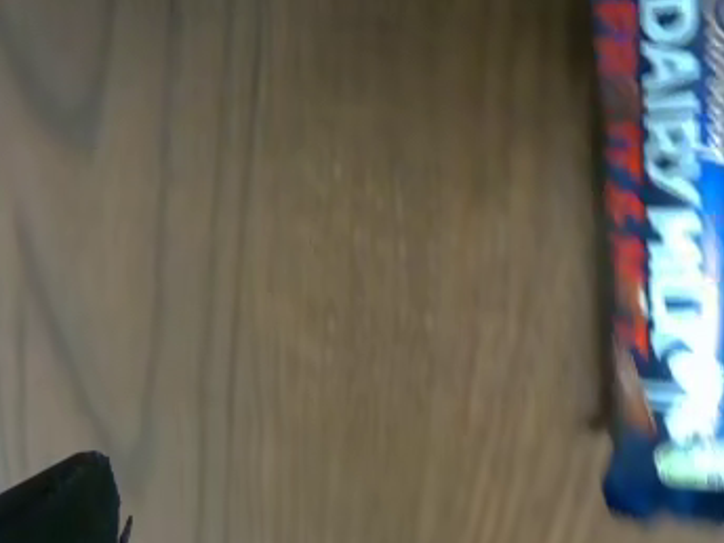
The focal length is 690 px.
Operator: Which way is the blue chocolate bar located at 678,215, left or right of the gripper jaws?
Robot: It's right for the blue chocolate bar located at 678,215.
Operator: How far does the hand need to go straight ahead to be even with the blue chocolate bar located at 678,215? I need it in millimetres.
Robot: 57 millimetres ahead.
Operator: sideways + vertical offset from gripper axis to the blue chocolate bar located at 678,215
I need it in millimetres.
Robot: The sideways and vertical offset from the gripper's axis to the blue chocolate bar located at 678,215 is 48 millimetres to the right and 21 millimetres up.
